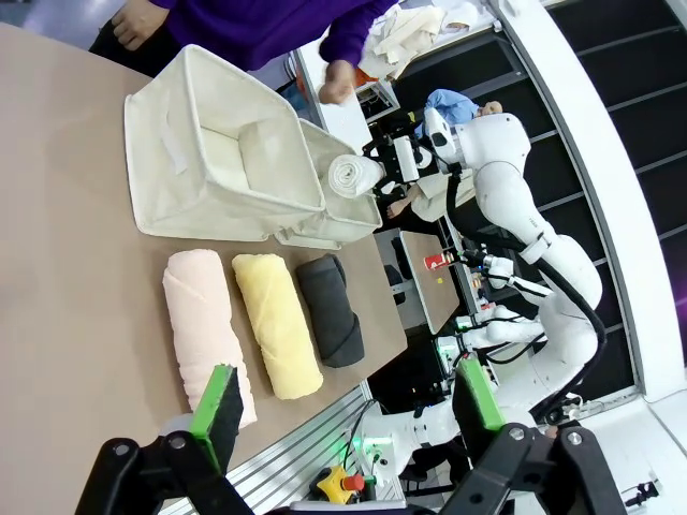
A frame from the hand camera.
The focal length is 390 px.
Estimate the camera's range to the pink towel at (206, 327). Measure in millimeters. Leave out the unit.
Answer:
413
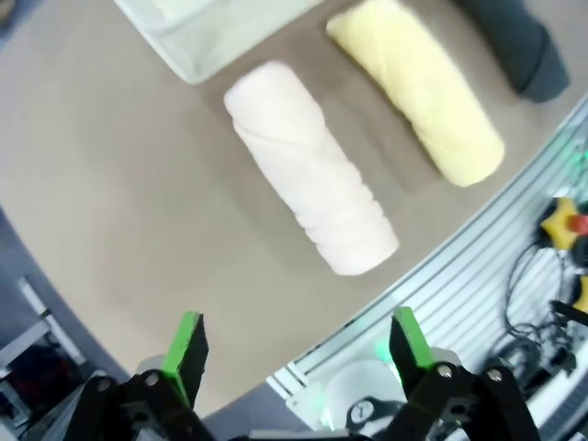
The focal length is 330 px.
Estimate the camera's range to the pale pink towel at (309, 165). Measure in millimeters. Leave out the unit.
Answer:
288
